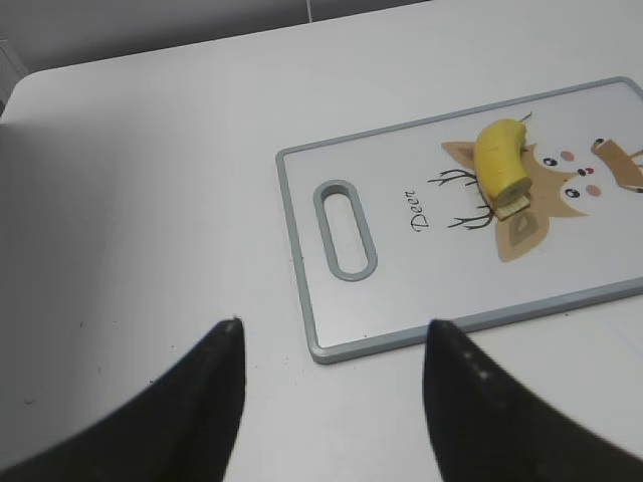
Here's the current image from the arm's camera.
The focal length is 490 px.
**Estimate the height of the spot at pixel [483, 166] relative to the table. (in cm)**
2.7 centimetres

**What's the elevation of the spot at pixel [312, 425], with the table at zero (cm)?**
0.0 centimetres

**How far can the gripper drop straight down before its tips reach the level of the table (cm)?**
21.6 centimetres

